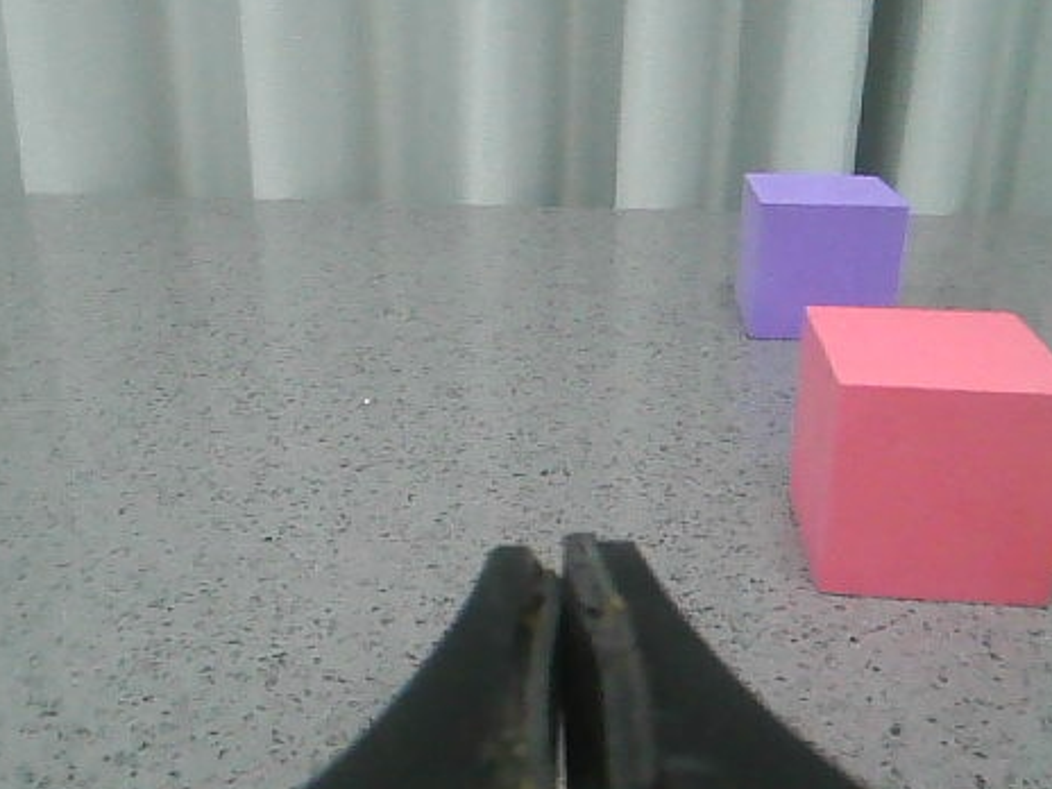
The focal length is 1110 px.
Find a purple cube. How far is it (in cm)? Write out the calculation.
Pixel: (824, 234)
Endpoints: (741, 253), (900, 260)
Span in pixels = √((900 − 741)² + (260 − 253)²) = 159 px
True span ≈ 6.5 cm
Depth = focal length × true span ÷ span in pixels = 1110 × 6.5 ÷ 159 = 45.4 cm
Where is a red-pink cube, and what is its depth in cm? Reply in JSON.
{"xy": [942, 416], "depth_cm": 27.0}
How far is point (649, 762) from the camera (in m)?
0.08
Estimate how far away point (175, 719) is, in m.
0.24
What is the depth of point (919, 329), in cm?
30.5
